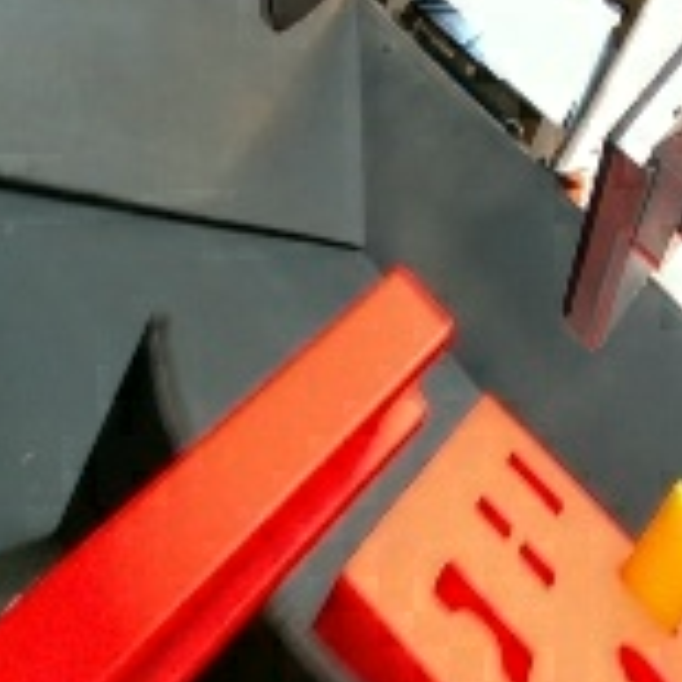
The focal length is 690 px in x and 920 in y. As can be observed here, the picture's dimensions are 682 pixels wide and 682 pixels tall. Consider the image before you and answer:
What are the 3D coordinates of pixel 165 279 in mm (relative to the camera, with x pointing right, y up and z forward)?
(-98, 27, 395)

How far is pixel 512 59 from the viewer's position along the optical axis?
234.4cm

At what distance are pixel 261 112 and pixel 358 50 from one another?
7.16 inches

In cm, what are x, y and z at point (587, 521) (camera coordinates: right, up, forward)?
(14.1, -7.7, 38.9)

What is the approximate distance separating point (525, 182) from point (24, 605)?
0.523m

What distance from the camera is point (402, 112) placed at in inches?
25.53

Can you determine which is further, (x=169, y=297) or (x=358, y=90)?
(x=358, y=90)

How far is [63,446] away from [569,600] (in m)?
0.219

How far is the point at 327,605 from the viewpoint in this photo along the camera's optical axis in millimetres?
233

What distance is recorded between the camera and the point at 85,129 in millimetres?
392

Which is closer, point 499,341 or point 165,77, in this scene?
point 165,77

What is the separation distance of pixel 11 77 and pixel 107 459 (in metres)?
0.212

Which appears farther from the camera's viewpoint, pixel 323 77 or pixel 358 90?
pixel 358 90

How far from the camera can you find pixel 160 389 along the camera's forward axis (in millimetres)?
208

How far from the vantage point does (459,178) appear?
61.8 cm

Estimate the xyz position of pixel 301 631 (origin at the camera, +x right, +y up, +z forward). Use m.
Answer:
(-0.010, -0.057, 0.187)

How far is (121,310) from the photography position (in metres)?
0.351

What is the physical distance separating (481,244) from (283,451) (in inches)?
18.37

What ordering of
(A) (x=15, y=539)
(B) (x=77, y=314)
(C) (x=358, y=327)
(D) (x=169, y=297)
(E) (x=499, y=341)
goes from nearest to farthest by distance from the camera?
1. (C) (x=358, y=327)
2. (A) (x=15, y=539)
3. (B) (x=77, y=314)
4. (D) (x=169, y=297)
5. (E) (x=499, y=341)

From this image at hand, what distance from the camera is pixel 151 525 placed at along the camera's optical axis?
15.3 cm

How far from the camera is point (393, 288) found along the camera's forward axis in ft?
0.635

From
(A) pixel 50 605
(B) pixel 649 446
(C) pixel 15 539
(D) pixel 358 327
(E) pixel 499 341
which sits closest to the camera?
(A) pixel 50 605

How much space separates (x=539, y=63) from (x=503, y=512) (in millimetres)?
2209
